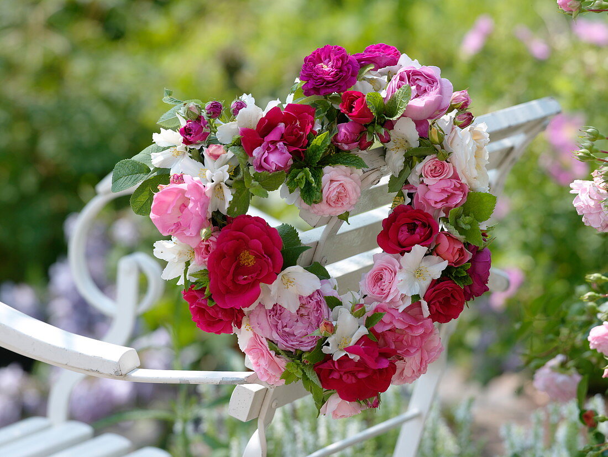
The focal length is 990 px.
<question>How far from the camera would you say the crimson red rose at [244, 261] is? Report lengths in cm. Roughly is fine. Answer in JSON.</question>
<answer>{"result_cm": 92}</answer>
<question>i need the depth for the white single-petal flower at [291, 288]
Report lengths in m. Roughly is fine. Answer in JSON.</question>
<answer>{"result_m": 0.95}</answer>
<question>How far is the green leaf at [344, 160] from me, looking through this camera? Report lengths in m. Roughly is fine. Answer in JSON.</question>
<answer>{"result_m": 0.96}</answer>
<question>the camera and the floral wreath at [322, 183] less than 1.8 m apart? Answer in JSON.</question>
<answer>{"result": true}</answer>
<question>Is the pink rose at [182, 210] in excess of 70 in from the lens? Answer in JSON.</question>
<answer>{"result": false}</answer>
